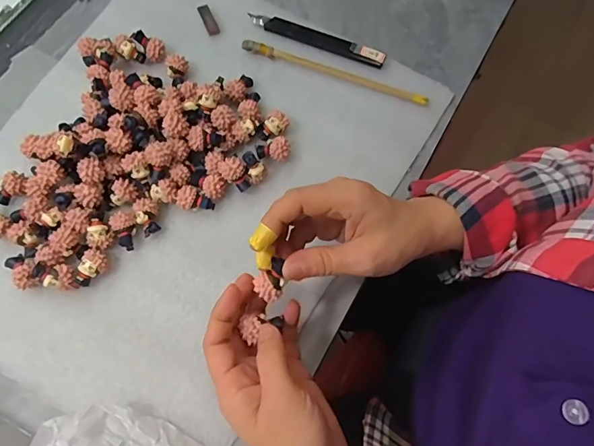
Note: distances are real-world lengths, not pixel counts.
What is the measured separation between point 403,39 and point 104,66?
289mm

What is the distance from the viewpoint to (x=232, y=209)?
14.76 inches

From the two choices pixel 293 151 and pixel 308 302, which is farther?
pixel 293 151

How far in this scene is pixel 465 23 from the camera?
45.3 cm

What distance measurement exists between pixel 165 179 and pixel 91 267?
3.56 inches

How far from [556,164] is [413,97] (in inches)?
5.47

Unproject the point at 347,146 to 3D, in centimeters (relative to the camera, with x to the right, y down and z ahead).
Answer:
(4.7, -7.1, 40.0)

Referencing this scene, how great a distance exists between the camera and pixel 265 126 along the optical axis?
383 millimetres

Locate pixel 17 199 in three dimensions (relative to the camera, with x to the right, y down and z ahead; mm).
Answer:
(-239, -20, 369)

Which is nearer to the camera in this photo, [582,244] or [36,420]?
[582,244]

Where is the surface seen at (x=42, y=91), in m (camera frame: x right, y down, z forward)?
(-0.239, -0.123, 0.405)

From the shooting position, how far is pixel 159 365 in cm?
33.4

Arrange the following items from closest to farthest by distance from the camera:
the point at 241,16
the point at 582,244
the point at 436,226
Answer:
1. the point at 582,244
2. the point at 436,226
3. the point at 241,16

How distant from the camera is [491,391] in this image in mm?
254

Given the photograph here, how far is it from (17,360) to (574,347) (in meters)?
0.37

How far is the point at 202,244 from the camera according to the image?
0.36 metres

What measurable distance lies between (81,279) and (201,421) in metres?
0.14

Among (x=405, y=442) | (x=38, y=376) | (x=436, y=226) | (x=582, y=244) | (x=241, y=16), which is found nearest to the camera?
(x=582, y=244)

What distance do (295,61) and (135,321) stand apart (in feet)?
0.91

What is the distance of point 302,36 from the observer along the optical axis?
0.42 meters

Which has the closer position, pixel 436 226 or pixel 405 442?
pixel 436 226

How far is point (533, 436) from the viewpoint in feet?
0.71

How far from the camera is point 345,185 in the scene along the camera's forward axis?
0.892 feet
